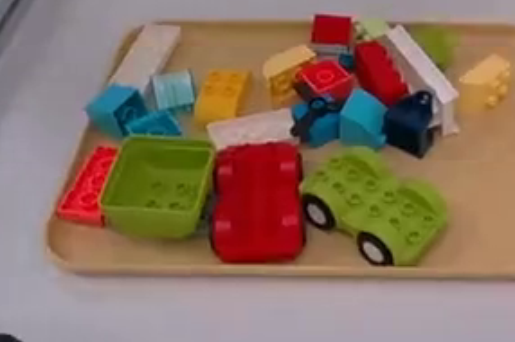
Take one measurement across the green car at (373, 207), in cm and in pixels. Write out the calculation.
True size ≈ 9.4 cm
Endpoints: (317, 169), (429, 244)
Size in pixels = √((429 − 317)² + (244 − 169)²) = 135 px
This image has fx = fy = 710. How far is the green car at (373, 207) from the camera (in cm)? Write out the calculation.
Distance = focal length × true size ÷ size in pixels = 710 × 9.4 ÷ 135 = 49.4 cm
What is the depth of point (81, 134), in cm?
53.2
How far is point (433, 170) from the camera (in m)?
0.52
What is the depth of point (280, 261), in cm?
46.2
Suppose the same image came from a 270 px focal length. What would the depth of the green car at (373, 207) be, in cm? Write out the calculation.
Distance = focal length × true size ÷ size in pixels = 270 × 9.4 ÷ 135 = 18.8 cm
